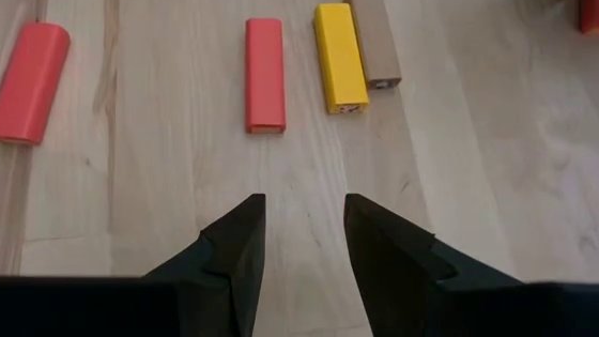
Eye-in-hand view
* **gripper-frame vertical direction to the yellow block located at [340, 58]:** up
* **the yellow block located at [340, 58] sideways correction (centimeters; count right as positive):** +3
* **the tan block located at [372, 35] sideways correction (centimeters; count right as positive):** +5
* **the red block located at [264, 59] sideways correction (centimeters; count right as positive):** -2
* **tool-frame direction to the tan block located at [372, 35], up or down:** up
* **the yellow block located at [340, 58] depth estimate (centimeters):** 22
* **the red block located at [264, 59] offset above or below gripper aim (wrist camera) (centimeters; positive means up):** +3
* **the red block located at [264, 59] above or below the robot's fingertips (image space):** above
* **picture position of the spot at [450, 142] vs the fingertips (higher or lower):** higher
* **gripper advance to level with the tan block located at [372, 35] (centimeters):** 15
